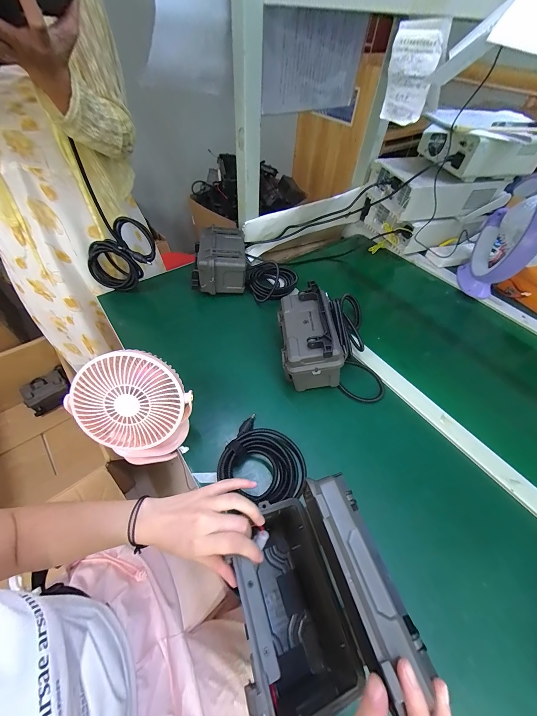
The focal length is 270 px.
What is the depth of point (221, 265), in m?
0.66
